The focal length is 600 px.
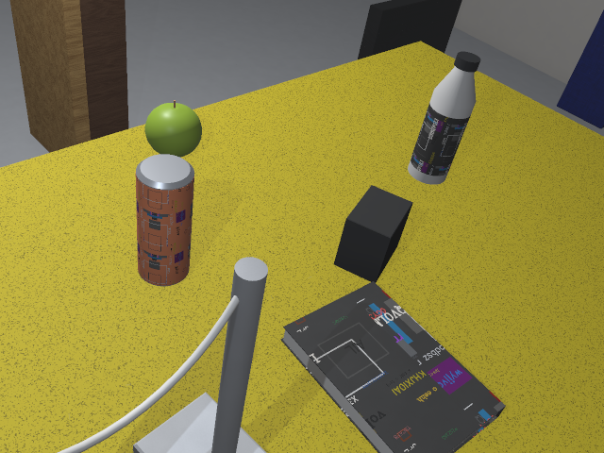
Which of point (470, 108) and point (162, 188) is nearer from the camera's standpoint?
point (162, 188)

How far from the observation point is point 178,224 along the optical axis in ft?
1.862

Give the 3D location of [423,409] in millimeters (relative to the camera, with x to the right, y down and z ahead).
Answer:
(108, 163, 534)

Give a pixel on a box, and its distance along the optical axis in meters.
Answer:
(372,233), 0.635 meters

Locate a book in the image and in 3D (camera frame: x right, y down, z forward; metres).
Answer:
(391, 375), at (0.083, 0.138, 0.556)

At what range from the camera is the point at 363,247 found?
65.1cm

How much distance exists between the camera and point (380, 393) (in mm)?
540

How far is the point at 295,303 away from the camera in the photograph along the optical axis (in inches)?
24.88

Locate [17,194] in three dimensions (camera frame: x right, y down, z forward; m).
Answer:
(-0.327, -0.036, 0.689)

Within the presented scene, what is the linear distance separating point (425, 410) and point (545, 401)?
141 mm

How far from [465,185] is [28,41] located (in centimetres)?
174.5

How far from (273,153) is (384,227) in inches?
10.17

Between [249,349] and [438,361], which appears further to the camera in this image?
[438,361]

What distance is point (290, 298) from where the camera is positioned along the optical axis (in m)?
0.636

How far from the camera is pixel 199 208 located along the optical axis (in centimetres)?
72.3

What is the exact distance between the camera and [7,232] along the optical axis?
2.105 ft

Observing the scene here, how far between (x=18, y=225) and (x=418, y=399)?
0.457 meters

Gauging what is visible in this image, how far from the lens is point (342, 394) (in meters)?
0.533

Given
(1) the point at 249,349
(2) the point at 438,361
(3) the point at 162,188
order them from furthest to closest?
(2) the point at 438,361, (3) the point at 162,188, (1) the point at 249,349
